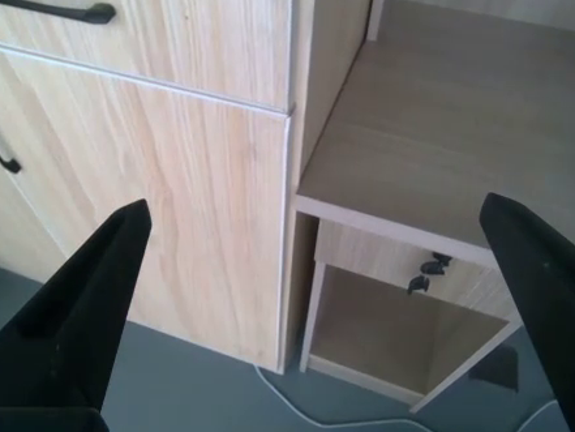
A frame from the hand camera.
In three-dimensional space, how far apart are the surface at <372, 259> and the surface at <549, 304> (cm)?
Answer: 43.6 cm.
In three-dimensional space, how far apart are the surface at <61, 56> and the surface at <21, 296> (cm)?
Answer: 90.6 cm.
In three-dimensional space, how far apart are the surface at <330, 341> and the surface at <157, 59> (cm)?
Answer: 73.8 cm.
